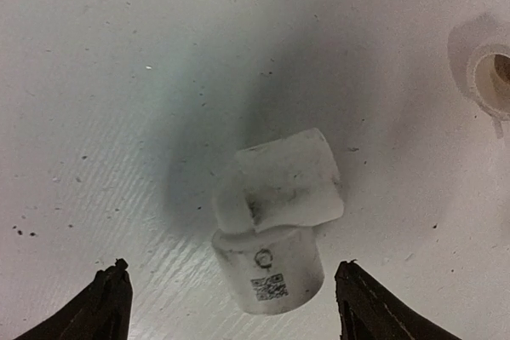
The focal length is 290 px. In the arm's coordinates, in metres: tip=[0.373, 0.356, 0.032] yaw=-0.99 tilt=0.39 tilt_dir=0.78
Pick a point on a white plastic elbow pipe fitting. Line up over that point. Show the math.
White plastic elbow pipe fitting: at (276, 212)
Going straight down, the gripper lands at: (242, 244)
Gap right in the picture ≈ 0.013 m
Gap up in the picture ≈ 0.024 m
Picture right, in the arm's axes = (cos(yaw), sin(yaw)) = (cos(-0.99), sin(-0.99)) = (0.549, -0.836)
Picture up, in the arm's axes = (-sin(yaw), cos(yaw)) = (0.836, 0.549)
Move = gap right × picture right + gap up × picture up = 0.013 × (0.549, -0.836) + 0.024 × (0.836, 0.549) = (0.027, 0.002) m
New position = tip + move = (0.373, 0.356) + (0.027, 0.002) = (0.400, 0.358) m
Length of the move = √(0.027² + 0.002²) = 0.027 m
Lined up already (within 0.02 m)? 0.027 ≥ 0.02, so no
